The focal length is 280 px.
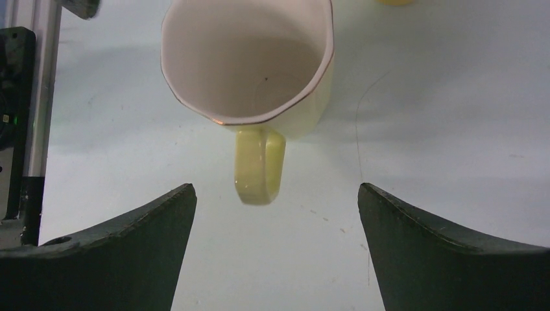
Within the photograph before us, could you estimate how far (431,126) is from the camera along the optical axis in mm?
211

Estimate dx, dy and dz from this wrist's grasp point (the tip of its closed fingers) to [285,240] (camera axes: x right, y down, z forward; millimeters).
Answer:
(7, 50, 74)

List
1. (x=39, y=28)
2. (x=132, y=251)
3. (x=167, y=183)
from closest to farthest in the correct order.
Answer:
(x=132, y=251) → (x=167, y=183) → (x=39, y=28)

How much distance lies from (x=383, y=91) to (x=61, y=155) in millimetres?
308

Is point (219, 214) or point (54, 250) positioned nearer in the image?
point (54, 250)

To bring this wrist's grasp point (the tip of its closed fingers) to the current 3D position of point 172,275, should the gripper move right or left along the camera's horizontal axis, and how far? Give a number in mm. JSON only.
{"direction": "left", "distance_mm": 44}

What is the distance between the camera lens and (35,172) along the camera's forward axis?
27.9 centimetres

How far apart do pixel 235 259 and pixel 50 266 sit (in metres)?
0.186

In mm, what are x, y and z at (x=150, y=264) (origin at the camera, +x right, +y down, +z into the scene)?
(-45, 38, 97)

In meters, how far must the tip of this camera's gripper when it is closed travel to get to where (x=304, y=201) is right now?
0.079

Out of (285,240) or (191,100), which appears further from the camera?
(285,240)

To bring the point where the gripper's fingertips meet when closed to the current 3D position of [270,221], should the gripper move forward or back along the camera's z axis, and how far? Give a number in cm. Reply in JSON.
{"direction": "forward", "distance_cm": 7.8}

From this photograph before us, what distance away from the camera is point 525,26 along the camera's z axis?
0.672 feet

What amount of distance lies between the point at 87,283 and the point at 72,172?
0.257m

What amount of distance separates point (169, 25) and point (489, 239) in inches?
6.01

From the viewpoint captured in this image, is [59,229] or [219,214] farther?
[59,229]

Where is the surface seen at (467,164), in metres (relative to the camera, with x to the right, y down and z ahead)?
(0.139, 0.006, 0.203)

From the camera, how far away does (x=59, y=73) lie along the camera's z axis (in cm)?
28.6

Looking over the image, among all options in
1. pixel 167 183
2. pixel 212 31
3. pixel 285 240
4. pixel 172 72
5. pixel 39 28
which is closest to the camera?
pixel 172 72

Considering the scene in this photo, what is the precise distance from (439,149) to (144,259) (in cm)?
20.6

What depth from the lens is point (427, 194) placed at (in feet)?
0.677

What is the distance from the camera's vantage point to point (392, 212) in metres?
0.106

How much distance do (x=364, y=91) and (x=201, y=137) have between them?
5.66 inches

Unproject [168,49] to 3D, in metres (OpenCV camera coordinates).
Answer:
(-0.052, -0.052, 0.134)

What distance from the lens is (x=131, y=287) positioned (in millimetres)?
86

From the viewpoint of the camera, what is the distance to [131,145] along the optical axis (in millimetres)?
260

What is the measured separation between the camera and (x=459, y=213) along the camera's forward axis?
20.1 cm
